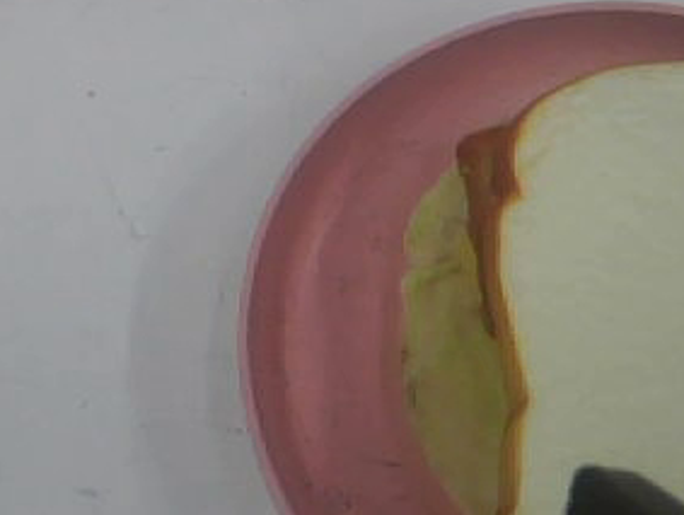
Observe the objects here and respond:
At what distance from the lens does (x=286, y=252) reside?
349mm

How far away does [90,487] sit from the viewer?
33.7 centimetres

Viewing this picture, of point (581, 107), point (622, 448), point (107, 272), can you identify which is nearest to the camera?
point (622, 448)

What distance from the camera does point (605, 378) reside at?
0.297 meters

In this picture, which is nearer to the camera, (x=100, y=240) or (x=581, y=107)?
(x=581, y=107)

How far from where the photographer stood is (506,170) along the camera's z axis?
326 millimetres

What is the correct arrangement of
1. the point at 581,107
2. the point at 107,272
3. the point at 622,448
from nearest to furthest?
1. the point at 622,448
2. the point at 581,107
3. the point at 107,272

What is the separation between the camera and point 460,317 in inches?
13.09

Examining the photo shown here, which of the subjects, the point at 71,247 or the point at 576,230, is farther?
the point at 71,247

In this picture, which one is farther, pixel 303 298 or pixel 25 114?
pixel 25 114

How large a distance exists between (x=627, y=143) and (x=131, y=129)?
155mm

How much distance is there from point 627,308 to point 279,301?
0.096 meters

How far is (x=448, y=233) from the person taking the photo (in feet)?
1.128

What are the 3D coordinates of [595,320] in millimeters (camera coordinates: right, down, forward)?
(61, 15, 303)

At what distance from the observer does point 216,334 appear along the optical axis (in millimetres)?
357

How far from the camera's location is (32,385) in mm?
350

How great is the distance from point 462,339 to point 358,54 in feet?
0.381

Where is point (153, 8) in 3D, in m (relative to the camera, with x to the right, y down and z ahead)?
(-0.064, -0.085, 0.408)

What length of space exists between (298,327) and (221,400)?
1.21 inches

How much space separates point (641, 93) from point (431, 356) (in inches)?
3.49

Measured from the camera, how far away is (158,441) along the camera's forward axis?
1.124ft

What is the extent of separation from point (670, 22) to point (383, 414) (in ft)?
0.466

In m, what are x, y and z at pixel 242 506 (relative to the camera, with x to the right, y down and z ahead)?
(-0.028, 0.069, 0.335)
